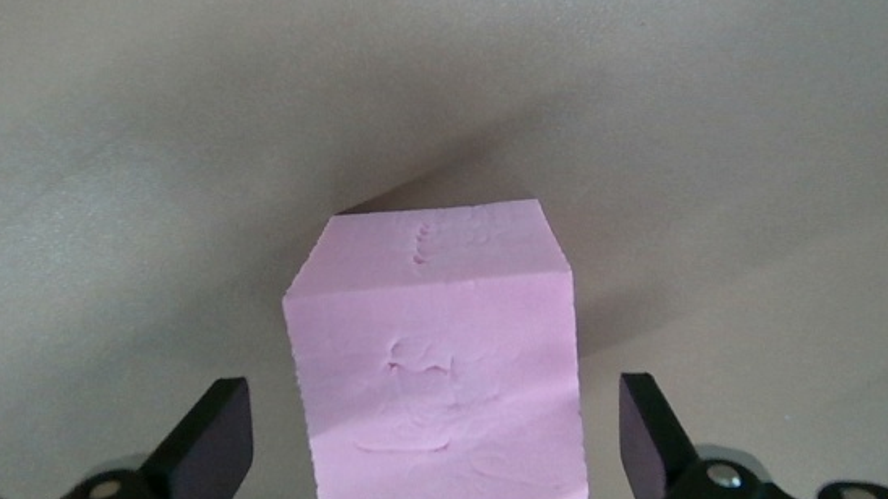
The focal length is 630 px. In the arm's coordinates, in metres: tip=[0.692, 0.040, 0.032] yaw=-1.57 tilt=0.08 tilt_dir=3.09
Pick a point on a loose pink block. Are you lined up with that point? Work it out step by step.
Loose pink block: pixel (436, 389)
Going straight down, the gripper lands at: (435, 386)
Error right in the image ~ 0.002 m
Error up in the image ~ 0.013 m
Image right, in the arm's axes = (cos(yaw), sin(yaw)) = (cos(-1.57), sin(-1.57)) = (0.001, -1.000)
Image up, in the arm's axes = (-sin(yaw), cos(yaw)) = (1.000, 0.001)
Move = error right * image right + error up * image up = 0.002 * (0.001, -1.000) + 0.013 * (1.000, 0.001) = (0.013, -0.002) m
Goal = tip + move = (0.692, 0.040) + (0.013, -0.002) = (0.705, 0.038) m
Length of the move = sqrt(0.013**2 + (-0.002)**2) = 0.013 m
Lined up (within 0.02 m)? 0.013 < 0.02, so yes
